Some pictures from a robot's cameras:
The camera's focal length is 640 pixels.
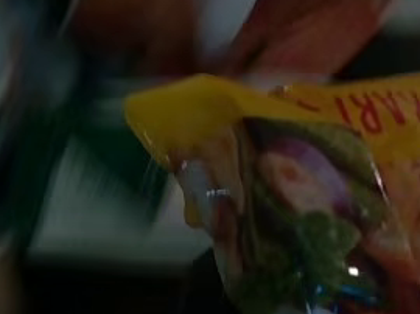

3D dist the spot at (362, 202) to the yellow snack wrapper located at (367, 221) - 0.2 cm
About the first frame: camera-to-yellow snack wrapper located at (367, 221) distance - 6.4 cm
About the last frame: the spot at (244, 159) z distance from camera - 7.0 cm
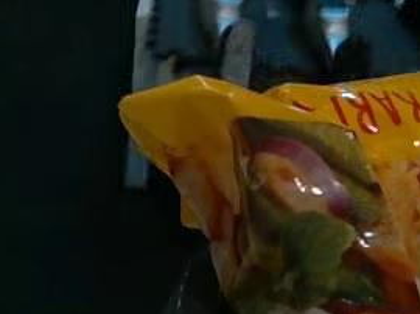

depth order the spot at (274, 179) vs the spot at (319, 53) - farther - The spot at (319, 53)
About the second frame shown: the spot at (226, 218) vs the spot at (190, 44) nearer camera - The spot at (226, 218)
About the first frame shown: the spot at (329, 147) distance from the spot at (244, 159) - 0.9 cm
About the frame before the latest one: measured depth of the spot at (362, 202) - 6.4 cm
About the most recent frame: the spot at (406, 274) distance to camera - 6.4 cm
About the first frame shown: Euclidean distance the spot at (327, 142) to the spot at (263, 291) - 1.7 cm
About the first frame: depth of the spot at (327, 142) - 6.8 cm
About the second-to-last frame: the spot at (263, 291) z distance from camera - 6.4 cm
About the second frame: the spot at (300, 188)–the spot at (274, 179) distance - 0.3 cm
